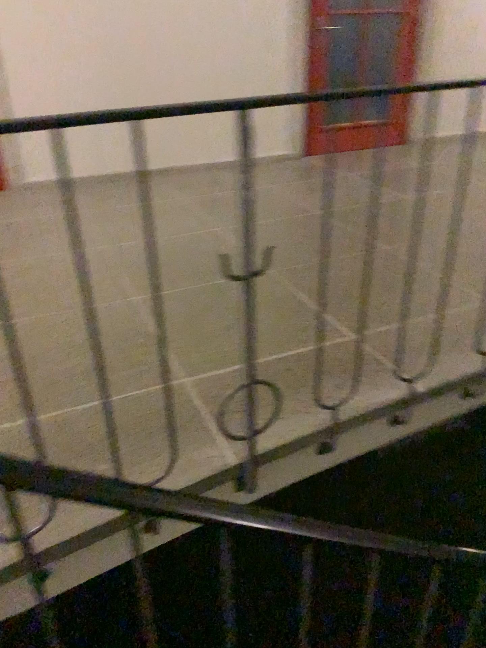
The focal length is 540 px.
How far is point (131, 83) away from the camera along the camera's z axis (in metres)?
3.82

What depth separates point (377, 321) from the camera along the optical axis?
2.12 m

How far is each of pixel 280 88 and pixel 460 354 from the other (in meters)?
2.96

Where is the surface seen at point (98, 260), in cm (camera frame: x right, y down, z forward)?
(-73, -29, 274)

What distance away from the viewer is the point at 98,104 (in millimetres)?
3779

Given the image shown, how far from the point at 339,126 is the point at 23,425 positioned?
12.5 ft

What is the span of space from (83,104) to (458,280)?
284 centimetres

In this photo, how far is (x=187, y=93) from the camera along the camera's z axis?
3984 mm

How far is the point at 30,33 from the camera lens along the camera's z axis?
3543mm

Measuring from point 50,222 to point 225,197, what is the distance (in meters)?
1.15

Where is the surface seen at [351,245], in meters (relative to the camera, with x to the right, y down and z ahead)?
(0.58, -0.38, 2.85)

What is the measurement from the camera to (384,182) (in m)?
3.85

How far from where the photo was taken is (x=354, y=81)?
14.1ft

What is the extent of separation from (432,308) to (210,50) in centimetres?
283

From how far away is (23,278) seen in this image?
2656 mm

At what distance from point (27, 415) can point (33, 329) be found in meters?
0.57

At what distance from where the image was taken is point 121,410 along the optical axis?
5.35 ft

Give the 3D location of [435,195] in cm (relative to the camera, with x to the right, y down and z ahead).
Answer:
(128, -81, 355)
